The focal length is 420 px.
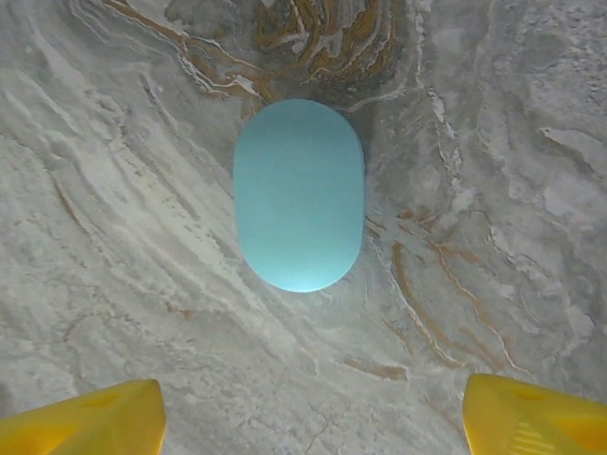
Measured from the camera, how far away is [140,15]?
0.491 feet

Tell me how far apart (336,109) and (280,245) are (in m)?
0.052

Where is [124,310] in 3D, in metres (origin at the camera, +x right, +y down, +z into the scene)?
(-0.074, 0.034, 0.173)

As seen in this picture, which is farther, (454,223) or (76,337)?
(76,337)

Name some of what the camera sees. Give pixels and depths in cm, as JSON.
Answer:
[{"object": "smooth blue case", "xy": [298, 195], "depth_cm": 12.6}]

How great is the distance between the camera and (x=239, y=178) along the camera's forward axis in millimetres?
130

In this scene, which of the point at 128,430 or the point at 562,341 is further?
the point at 562,341

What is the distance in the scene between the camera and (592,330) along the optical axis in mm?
145

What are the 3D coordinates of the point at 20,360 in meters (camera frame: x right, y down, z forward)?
(-0.126, 0.060, 0.186)

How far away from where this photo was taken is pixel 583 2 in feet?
0.419

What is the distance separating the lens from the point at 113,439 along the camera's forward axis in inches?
2.82

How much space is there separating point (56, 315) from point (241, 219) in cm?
10.6

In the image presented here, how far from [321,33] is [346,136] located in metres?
0.043

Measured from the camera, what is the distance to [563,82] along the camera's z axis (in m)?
0.133

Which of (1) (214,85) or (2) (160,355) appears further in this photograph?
(2) (160,355)

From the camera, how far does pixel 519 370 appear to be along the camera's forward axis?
0.499 ft

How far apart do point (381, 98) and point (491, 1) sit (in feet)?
0.144

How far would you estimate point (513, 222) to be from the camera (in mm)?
143
